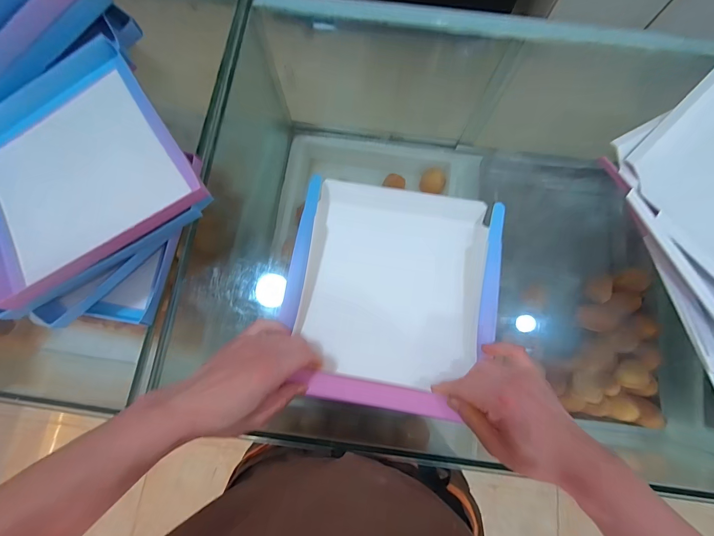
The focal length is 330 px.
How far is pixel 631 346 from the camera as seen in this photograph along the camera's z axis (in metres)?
0.672

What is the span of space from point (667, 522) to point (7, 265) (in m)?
0.656

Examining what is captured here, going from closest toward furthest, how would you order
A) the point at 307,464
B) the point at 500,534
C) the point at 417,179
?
the point at 307,464
the point at 417,179
the point at 500,534

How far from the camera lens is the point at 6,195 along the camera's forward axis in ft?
1.262

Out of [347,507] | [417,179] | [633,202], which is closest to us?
[347,507]

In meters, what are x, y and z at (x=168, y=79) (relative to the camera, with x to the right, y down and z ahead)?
(-0.331, -0.331, 0.580)

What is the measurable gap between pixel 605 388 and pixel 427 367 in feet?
1.657

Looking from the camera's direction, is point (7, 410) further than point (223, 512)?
Yes

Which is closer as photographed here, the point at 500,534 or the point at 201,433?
the point at 201,433

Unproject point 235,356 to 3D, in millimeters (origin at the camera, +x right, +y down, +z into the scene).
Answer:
(-121, 89, 331)

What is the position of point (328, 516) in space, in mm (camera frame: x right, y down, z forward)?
(-21, 182, 241)

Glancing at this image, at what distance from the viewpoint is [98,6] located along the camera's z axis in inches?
15.75

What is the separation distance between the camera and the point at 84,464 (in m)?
0.266

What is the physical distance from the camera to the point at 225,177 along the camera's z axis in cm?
70.2

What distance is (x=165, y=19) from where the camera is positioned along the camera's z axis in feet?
1.766

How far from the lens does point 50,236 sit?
1.313 feet

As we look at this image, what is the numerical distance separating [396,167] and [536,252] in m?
0.392

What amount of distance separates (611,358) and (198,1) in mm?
1017

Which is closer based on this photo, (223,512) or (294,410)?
(223,512)

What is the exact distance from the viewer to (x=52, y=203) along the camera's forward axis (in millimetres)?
409

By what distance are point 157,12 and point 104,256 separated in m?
0.436

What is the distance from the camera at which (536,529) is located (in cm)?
126.3

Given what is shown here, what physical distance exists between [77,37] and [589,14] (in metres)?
1.869
